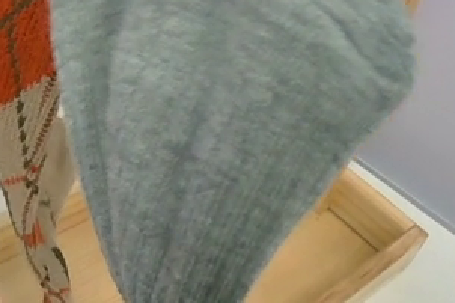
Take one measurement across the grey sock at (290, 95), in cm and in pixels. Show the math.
Real size ≈ 4.7 cm
Edges: (73, 144), (413, 68)
Size in pixels = √((413 - 73)² + (144 - 68)²) = 348 px
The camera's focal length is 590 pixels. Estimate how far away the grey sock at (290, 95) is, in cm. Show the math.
Depth = focal length · real size / size in pixels = 590 · 4.7 / 348 = 8.0 cm
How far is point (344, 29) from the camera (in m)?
0.08
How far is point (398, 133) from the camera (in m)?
0.68
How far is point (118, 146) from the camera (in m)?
0.08
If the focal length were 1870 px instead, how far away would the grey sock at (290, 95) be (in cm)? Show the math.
Depth = focal length · real size / size in pixels = 1870 · 4.7 / 348 = 25.3 cm
